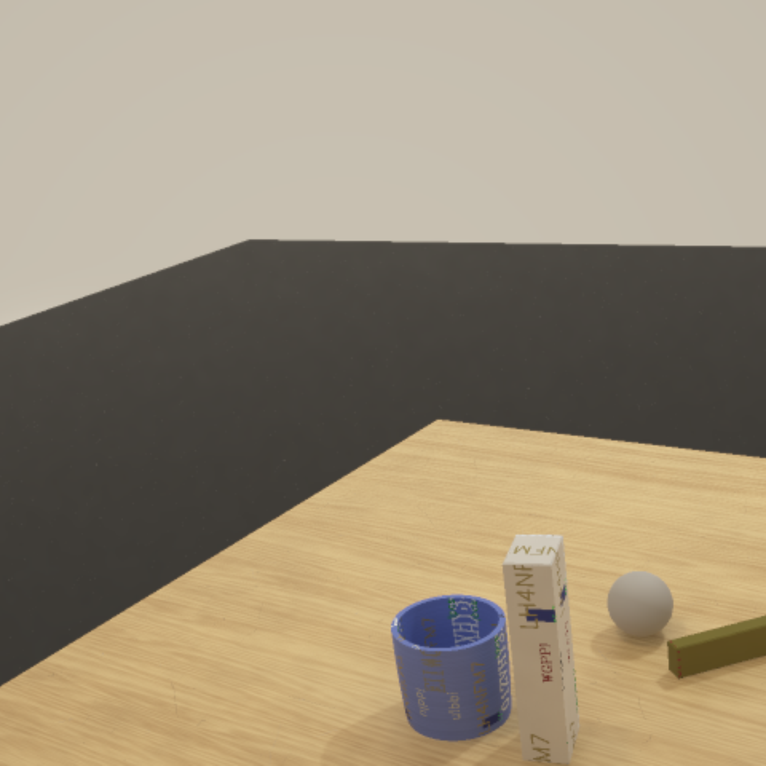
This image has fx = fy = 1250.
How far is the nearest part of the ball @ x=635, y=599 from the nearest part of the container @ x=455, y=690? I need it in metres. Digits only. 0.08
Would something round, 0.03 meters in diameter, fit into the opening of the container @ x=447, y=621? Yes
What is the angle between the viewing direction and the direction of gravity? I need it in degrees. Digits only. 73
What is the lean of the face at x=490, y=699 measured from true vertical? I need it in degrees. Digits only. 3
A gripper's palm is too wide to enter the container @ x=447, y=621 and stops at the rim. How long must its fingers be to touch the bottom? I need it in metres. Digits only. 0.05
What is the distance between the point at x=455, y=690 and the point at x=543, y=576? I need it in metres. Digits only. 0.10
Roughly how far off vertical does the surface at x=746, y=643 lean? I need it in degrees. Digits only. 0
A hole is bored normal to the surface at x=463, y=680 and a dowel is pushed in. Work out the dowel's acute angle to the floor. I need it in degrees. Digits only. 1
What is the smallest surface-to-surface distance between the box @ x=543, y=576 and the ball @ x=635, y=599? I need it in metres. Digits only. 0.09
